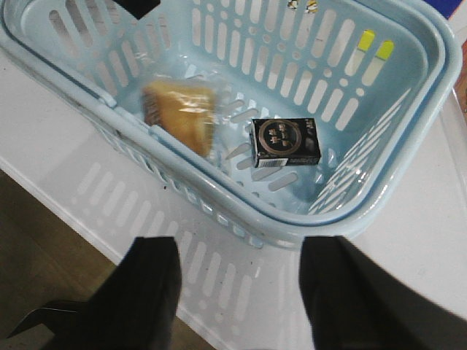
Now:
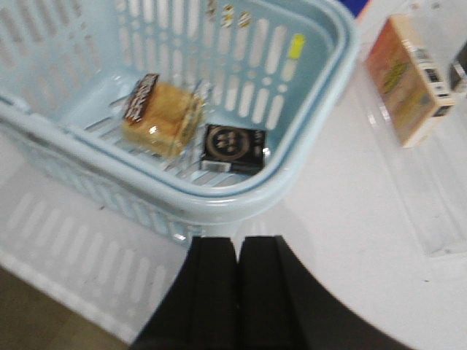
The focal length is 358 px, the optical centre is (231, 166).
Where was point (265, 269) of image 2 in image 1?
on the gripper
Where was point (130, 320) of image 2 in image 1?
[185, 299]
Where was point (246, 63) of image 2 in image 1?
[323, 62]
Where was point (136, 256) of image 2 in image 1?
[193, 239]
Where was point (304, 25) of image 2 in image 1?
[398, 33]
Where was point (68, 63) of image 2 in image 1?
[141, 41]
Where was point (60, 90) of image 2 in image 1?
[132, 68]
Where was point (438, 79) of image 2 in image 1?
out of view
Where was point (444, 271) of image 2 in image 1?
out of view
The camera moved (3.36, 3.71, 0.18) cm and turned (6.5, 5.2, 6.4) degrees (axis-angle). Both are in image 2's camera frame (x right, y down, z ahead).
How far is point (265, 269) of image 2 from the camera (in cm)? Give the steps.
Match in image 1: it moves with the camera, so can't triangulate
Depth by eye ≈ 9.6 cm
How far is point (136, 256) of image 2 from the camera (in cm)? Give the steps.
Match in image 1: (193, 239)
Lens distortion: small
With the camera's turn undone = (193, 239) rotated by (-6.5, -5.2, -6.4) degrees = (169, 290)
Parallax in y = 290 − 256 = 34 px
Pixels from centre = 290 − 166 = 124 px
Depth = (focal length × move down − pixels from centre × move ahead) ÷ parallax = (358 × 3.71 − 124 × 0.18) ÷ 34 = (1328.18 − 22.32) ÷ 34 = 1305.86 ÷ 34 = 38.4 cm
